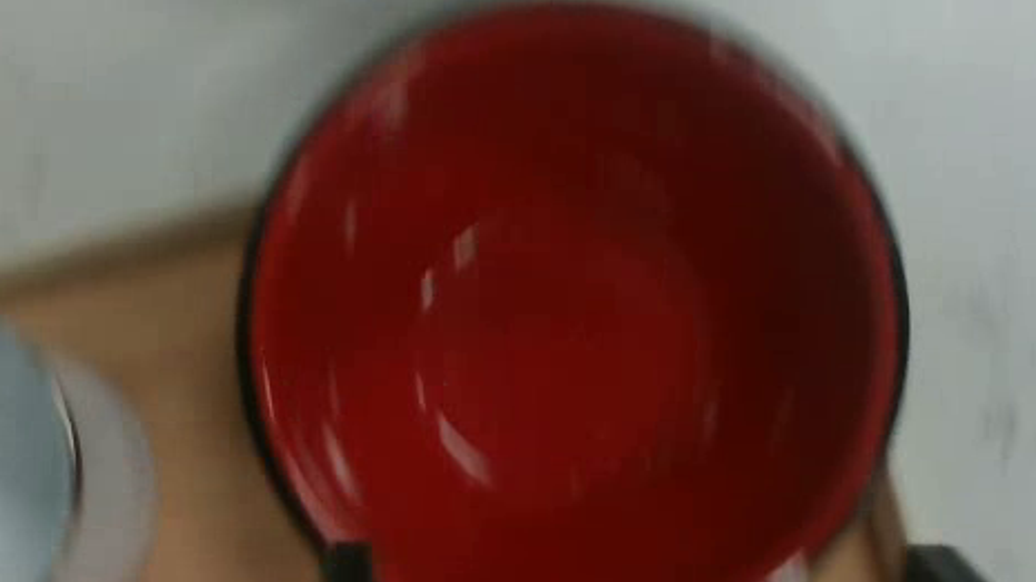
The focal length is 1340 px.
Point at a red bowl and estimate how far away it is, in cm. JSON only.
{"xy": [573, 306], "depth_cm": 36.7}
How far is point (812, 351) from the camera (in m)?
0.33
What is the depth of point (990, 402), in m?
0.36
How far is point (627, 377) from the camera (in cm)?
36.2
